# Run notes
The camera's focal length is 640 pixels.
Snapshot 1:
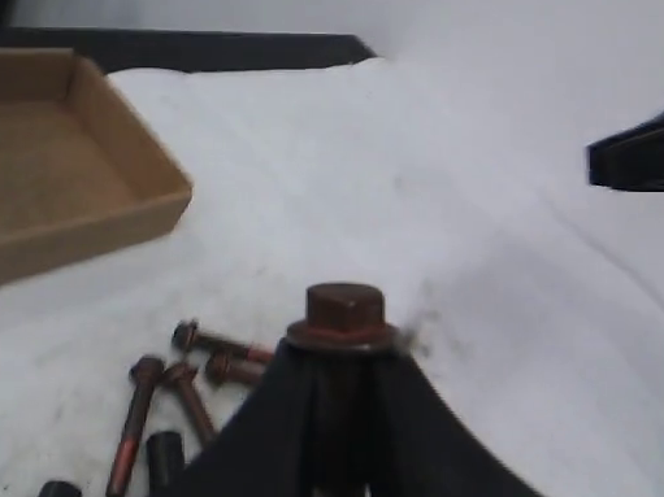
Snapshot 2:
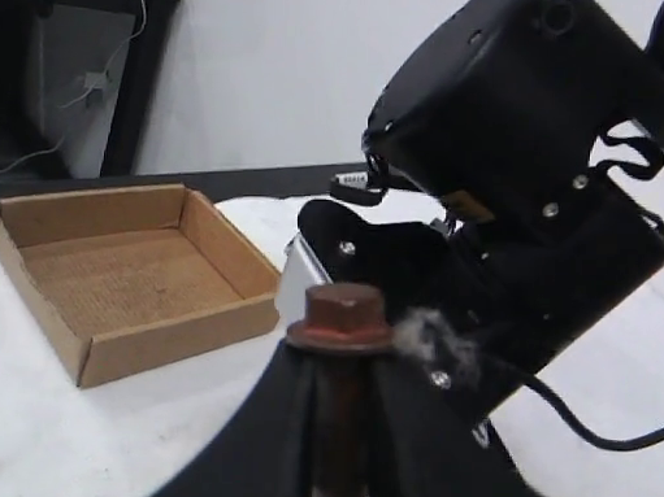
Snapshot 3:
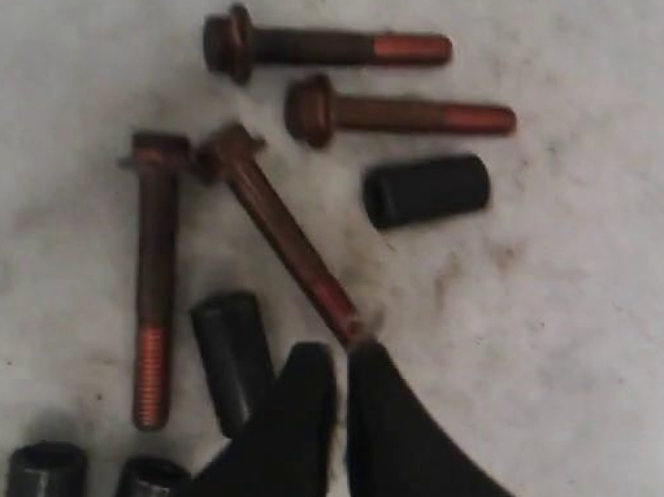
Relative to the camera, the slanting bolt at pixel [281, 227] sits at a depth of seventeen centimetres.
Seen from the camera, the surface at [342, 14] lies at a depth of eighteen centimetres.
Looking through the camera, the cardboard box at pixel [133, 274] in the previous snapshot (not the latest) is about forty-nine centimetres away.
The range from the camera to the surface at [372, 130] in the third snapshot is eighteen centimetres.
